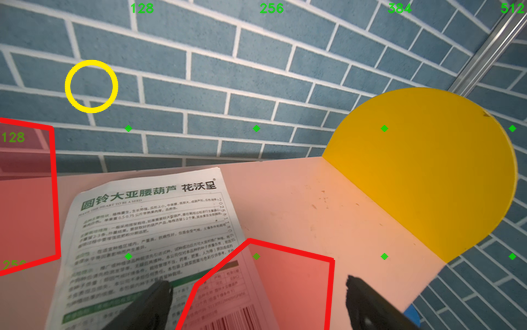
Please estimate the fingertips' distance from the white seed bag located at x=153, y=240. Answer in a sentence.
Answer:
Measured from the fingertips, the white seed bag located at x=153, y=240 is 3.3 inches away.
